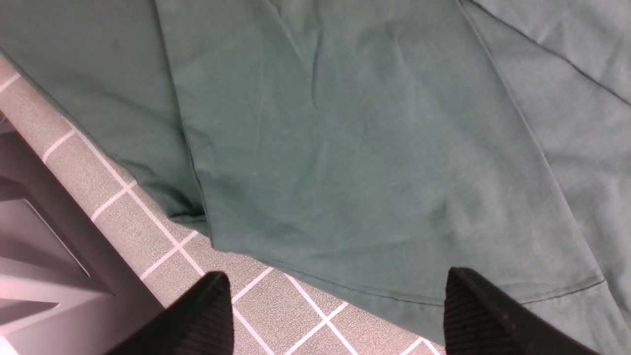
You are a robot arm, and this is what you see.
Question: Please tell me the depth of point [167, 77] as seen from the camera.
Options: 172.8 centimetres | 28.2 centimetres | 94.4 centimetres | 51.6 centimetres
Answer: 28.2 centimetres

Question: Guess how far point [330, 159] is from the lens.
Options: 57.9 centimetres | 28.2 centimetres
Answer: 28.2 centimetres

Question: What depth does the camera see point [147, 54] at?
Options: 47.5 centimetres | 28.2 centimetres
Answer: 28.2 centimetres

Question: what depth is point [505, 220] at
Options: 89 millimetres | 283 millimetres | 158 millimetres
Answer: 283 millimetres

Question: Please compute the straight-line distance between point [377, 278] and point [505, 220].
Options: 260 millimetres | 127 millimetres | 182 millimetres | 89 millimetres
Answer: 89 millimetres

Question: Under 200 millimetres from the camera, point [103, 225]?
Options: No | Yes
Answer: No

